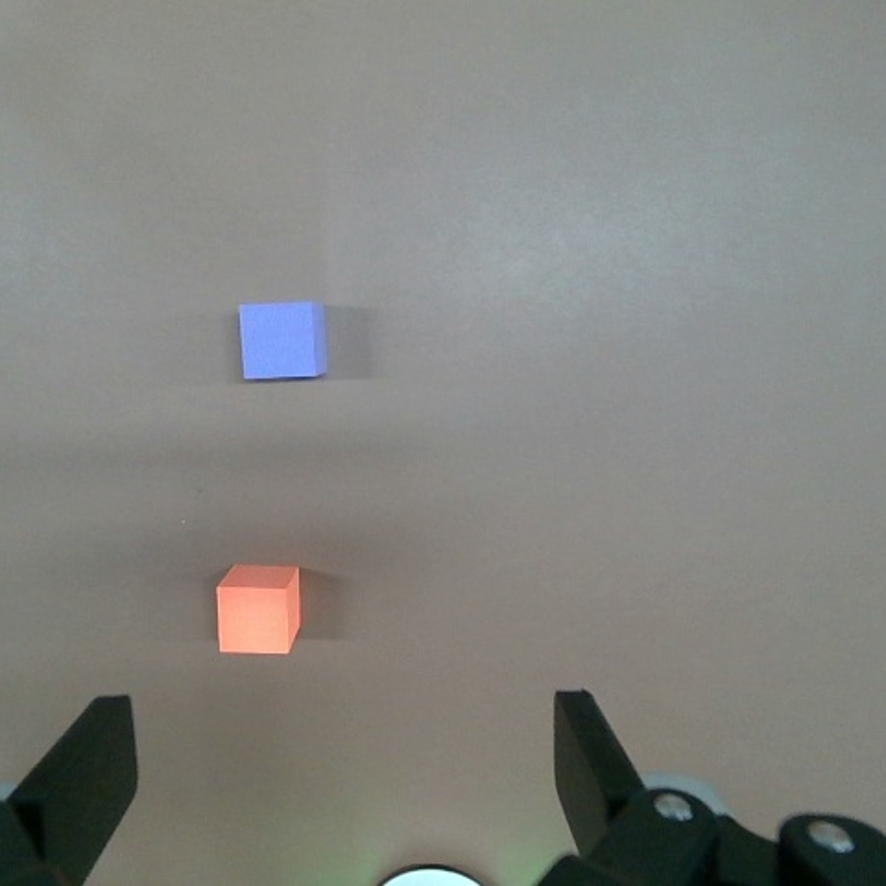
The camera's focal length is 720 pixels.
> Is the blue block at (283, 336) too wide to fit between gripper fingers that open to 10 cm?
no
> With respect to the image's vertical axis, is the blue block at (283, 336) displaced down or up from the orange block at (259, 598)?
up
